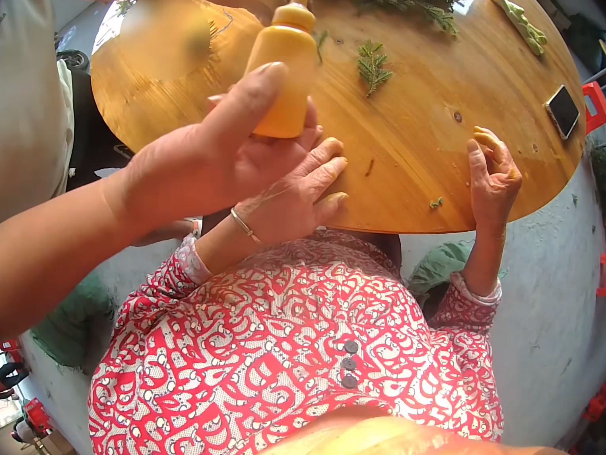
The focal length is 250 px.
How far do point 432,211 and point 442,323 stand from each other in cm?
18.5

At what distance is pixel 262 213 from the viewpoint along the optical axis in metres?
0.246

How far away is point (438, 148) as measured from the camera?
0.873 feet

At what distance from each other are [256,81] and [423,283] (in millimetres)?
699

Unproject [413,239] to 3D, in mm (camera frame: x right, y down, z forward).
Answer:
(501, 54, 1031)

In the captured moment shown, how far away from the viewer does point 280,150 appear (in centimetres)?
18.7

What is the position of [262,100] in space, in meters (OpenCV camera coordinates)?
(-0.023, -0.076, 0.131)

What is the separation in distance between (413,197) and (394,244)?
25.2cm

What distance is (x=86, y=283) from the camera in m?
0.967

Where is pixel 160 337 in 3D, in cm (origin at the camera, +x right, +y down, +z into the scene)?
(-11.4, 8.9, 15.9)

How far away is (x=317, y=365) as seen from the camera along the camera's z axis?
0.570ft

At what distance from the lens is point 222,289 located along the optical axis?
0.235 m

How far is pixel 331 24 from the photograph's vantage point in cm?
27.2

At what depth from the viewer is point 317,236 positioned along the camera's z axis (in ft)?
1.660

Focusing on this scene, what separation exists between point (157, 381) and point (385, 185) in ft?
0.977

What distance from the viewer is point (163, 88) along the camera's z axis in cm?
29.7

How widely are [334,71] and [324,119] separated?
78 millimetres
